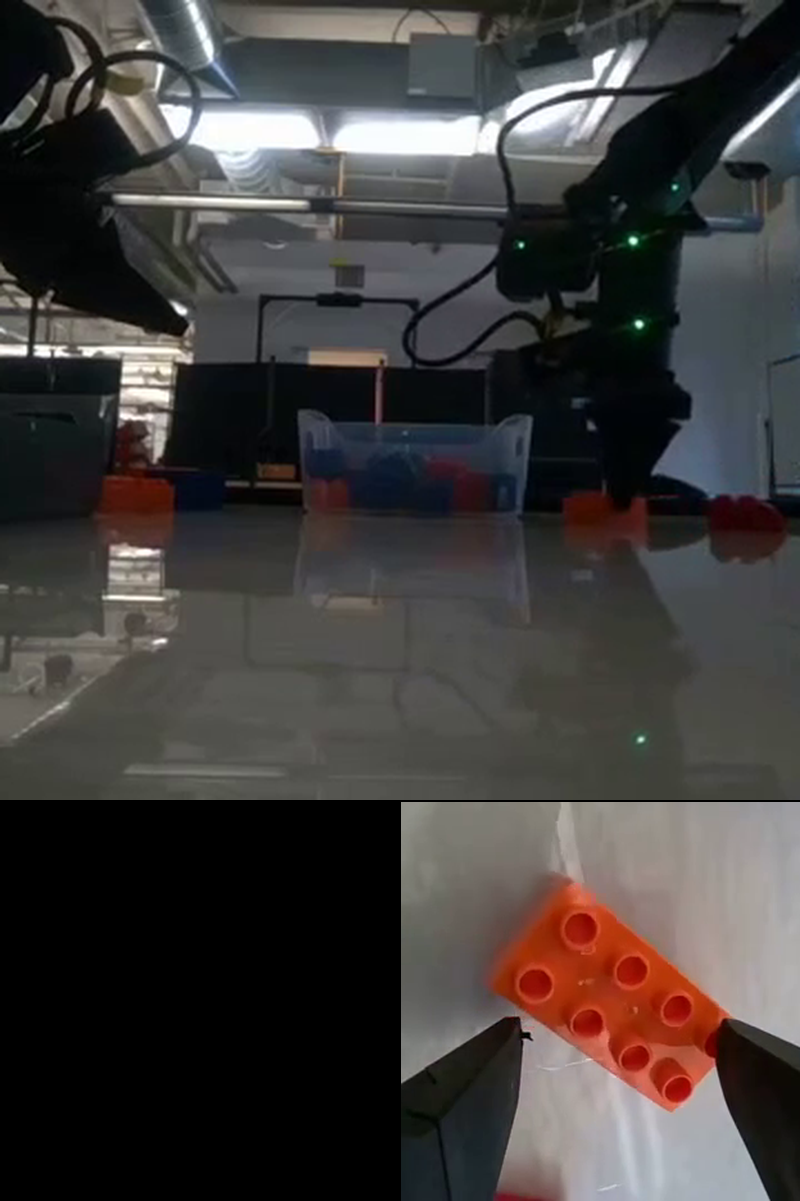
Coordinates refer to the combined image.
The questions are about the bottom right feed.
<question>Hey, how wide's the orange two-by-four block at column 610, row 1007?</question>
<answer>2.9 cm</answer>
